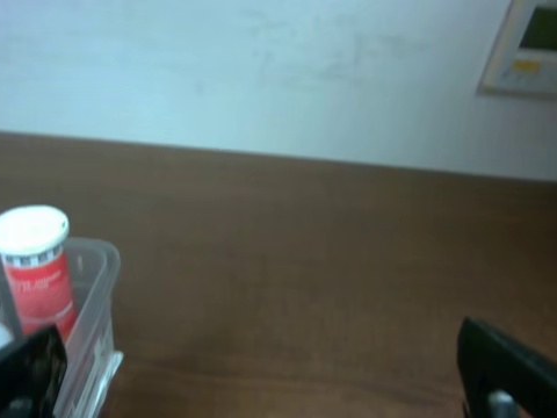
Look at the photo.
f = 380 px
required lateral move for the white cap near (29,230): Left
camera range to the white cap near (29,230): 17.2 centimetres
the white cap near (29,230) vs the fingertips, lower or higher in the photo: Higher
